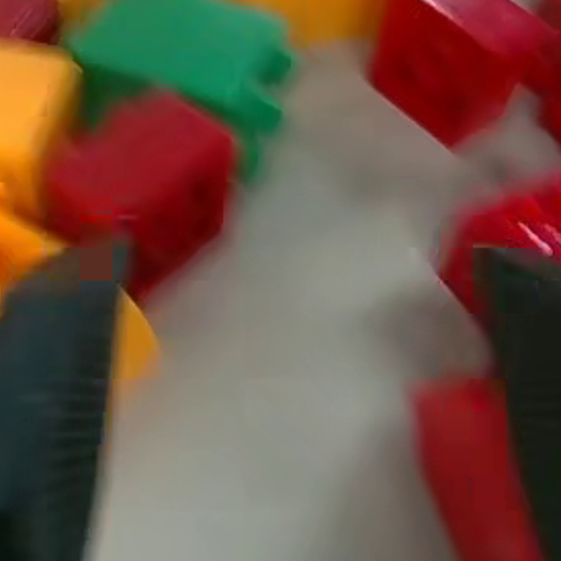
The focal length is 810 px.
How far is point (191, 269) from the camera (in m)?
0.169
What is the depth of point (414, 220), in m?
0.183
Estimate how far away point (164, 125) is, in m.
0.155
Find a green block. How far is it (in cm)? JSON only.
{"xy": [164, 35], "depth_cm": 17.4}
